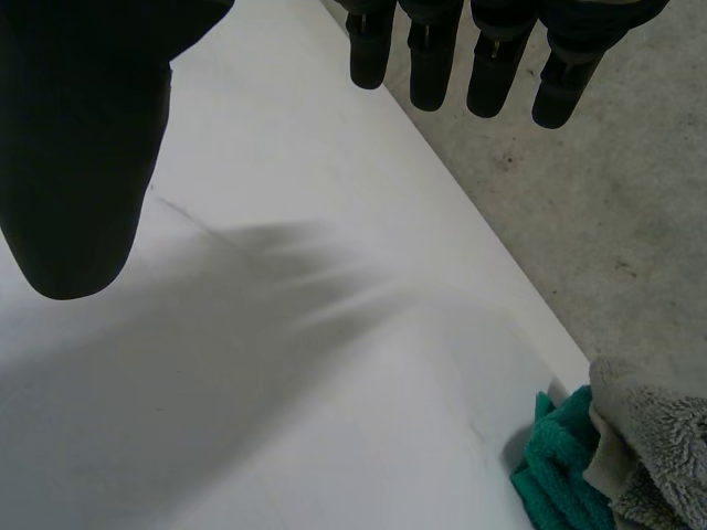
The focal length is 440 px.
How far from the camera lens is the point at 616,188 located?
0.55 meters

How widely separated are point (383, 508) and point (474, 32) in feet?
2.06

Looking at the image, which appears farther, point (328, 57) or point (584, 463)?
point (328, 57)

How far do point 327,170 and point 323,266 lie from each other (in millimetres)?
113

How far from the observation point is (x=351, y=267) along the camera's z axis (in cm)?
29.0

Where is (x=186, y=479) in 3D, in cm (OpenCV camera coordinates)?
(-5.4, 7.2, 14.1)

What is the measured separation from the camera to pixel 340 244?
298mm

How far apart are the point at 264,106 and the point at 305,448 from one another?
259mm

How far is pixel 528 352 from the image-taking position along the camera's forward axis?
1.417 feet

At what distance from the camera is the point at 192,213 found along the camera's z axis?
0.705 feet

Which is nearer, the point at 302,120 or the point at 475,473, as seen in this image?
the point at 475,473

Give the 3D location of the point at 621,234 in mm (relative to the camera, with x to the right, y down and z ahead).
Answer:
(349, -34, 555)

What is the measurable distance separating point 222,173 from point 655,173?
0.53 meters

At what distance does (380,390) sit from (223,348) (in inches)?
3.71

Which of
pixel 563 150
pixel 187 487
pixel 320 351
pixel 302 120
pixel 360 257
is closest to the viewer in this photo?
pixel 187 487

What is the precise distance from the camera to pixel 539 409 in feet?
1.17

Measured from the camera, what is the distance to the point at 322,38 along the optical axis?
590 millimetres

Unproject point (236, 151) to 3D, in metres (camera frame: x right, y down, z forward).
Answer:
(-0.071, -0.069, 0.275)

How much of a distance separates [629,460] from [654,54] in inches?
19.83

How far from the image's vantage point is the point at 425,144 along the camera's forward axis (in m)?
0.66

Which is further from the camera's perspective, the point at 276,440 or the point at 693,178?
the point at 693,178

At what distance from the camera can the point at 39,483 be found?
11.5cm

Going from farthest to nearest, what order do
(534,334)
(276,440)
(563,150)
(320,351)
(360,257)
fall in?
(563,150) → (534,334) → (360,257) → (320,351) → (276,440)
